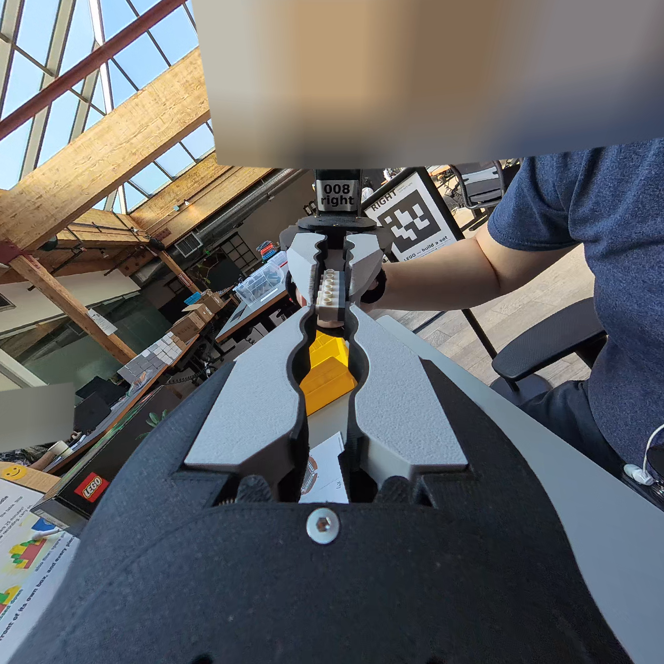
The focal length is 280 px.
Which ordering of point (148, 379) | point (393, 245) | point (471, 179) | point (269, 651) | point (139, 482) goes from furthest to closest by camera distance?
point (148, 379) > point (471, 179) > point (393, 245) > point (139, 482) > point (269, 651)

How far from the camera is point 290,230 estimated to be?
0.240m

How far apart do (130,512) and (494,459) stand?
7.9 centimetres

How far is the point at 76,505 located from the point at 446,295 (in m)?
0.510

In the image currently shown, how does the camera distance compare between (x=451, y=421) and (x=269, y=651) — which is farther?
(x=451, y=421)

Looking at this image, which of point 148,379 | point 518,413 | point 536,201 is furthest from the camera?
point 148,379

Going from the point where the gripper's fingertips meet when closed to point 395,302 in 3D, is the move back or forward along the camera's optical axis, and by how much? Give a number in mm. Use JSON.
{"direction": "forward", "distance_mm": 210}

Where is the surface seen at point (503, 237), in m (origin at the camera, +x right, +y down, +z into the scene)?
(0.225, -0.125, 0.366)

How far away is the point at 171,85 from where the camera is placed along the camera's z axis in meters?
3.434

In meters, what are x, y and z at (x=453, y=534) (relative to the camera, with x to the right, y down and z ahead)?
(0.021, 0.036, 0.049)

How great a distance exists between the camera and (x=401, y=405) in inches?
3.09

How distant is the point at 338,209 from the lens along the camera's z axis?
10.86 inches

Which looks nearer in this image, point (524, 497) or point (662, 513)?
point (524, 497)

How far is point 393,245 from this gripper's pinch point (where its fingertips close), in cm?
89.4

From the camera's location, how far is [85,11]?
4.073 metres

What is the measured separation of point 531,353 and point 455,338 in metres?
1.339

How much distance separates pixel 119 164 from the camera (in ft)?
11.705

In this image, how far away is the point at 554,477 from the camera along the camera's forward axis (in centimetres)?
28.7

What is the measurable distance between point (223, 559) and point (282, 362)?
0.056 metres

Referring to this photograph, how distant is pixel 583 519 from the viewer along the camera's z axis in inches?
9.88

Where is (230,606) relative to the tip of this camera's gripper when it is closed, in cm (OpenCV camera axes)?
(-1.5, 5.5, -11.1)

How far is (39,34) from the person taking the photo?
3832mm

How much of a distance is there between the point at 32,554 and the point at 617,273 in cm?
73.1

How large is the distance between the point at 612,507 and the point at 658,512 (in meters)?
0.027

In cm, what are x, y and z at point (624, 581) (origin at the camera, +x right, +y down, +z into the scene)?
(22.2, 18.9, 21.1)

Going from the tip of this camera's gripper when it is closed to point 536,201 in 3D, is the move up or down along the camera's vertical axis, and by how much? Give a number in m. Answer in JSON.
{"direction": "up", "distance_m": 0.131}

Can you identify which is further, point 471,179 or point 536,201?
point 471,179
